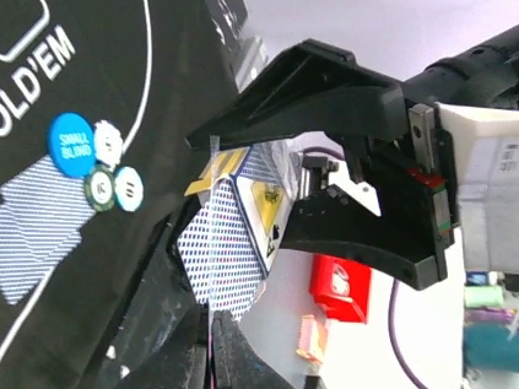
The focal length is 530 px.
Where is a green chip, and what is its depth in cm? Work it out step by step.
Pixel: (98, 184)
Endpoints: (99, 167), (99, 211)
Apparent size = 211 - 167 = 44 px
Actual size ~ 3.7 cm
Distance = focal length * actual size / apparent size = 530 * 3.7 / 44 = 44.6 cm
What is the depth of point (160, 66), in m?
0.539
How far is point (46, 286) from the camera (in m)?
0.397
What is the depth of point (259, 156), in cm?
28.5
